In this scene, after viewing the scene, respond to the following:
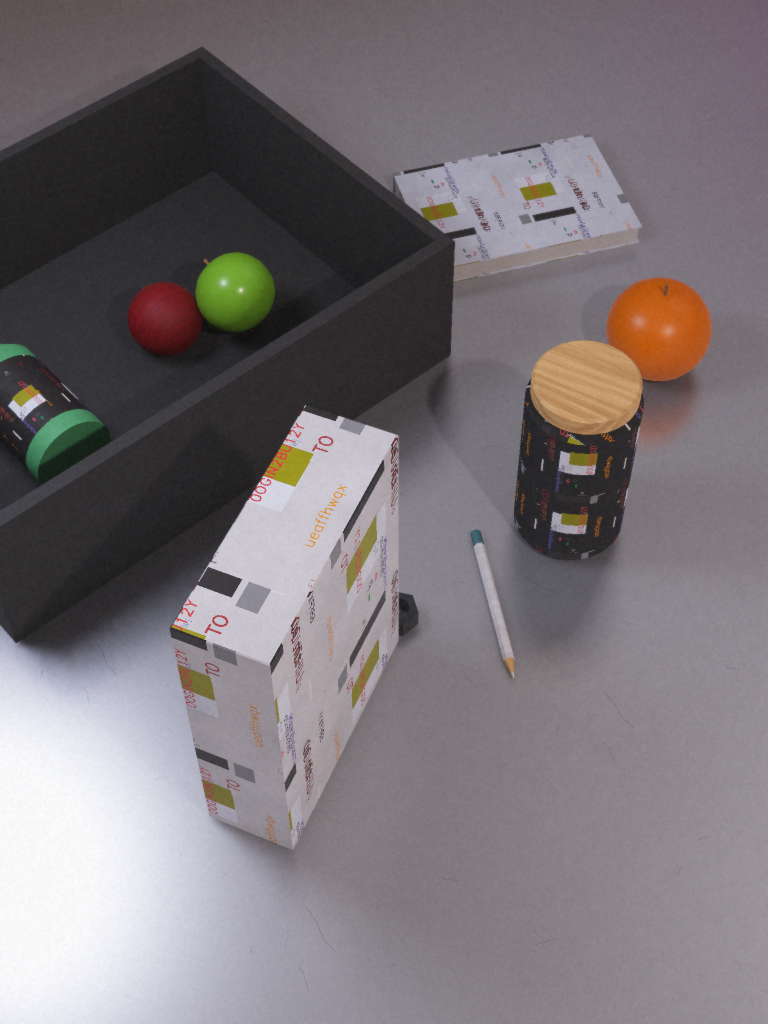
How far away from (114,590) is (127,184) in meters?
0.379

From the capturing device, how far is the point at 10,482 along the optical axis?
3.806ft

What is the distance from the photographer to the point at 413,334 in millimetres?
1180

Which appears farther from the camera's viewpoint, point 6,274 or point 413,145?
point 413,145

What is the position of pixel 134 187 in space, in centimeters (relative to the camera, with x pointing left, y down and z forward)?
(20.6, -26.7, 131.0)

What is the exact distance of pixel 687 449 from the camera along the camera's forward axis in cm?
117.8

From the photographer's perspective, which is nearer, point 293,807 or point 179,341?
point 293,807

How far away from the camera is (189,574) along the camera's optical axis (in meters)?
1.113

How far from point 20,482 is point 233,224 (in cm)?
30.5

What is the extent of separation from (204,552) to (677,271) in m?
0.459

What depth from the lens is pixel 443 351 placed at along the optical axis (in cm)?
122.5

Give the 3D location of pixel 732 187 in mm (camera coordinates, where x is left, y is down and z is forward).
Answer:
(-296, -275, 1350)

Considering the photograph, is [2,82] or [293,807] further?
[2,82]

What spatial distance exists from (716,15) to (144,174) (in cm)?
57.3

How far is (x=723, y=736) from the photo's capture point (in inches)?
40.69

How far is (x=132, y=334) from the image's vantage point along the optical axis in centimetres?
120.9

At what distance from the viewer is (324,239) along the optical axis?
1.272 meters
